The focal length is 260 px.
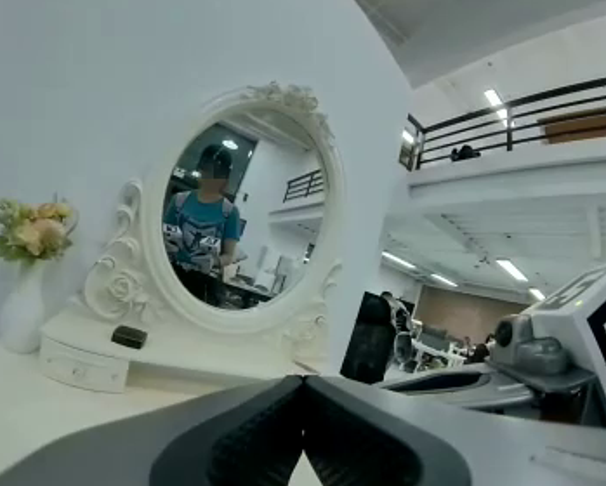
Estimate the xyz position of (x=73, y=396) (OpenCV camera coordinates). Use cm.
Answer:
(-40.7, 27.0, 33.0)

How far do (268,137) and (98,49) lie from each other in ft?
1.682

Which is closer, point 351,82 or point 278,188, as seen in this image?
point 278,188

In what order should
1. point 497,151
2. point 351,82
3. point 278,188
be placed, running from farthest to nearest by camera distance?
point 497,151 → point 351,82 → point 278,188

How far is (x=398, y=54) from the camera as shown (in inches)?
156.46

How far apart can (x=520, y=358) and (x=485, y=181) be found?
290.2cm

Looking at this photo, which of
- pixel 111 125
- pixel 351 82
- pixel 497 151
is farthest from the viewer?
pixel 497 151

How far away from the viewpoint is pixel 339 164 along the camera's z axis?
0.772m

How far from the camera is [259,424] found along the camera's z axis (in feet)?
0.238

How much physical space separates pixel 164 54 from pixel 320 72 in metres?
0.462

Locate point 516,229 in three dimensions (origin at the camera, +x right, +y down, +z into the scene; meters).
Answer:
(2.792, -0.192, 2.892)

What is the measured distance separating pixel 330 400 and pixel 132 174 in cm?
64.6

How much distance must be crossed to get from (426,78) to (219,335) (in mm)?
4717

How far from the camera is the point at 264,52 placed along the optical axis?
65.7 cm

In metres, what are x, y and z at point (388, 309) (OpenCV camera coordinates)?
(0.526, 0.411, 1.543)

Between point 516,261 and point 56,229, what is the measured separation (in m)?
5.144

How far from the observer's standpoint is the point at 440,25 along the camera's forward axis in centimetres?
329.2

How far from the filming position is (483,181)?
2.368 metres

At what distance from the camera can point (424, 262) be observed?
455.4 centimetres

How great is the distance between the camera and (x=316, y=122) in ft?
2.381

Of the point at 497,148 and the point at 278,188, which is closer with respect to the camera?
the point at 278,188

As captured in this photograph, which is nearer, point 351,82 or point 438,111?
point 351,82

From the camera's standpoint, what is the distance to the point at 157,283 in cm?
54.4
